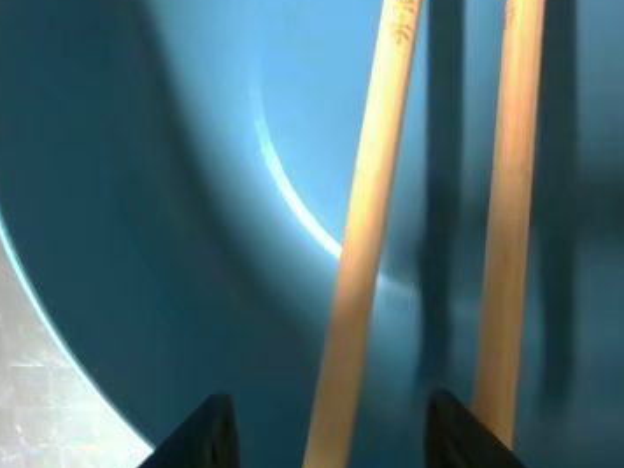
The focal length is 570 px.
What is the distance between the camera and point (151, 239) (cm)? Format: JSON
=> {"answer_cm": 12.7}
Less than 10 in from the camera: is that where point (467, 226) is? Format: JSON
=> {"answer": true}
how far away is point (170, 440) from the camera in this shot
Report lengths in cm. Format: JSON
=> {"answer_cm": 8.0}
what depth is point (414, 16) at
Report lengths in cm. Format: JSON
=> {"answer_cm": 10.6}
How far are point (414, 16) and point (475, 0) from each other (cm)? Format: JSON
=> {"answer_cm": 3.3}
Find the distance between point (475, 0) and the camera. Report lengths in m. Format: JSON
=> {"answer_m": 0.130}
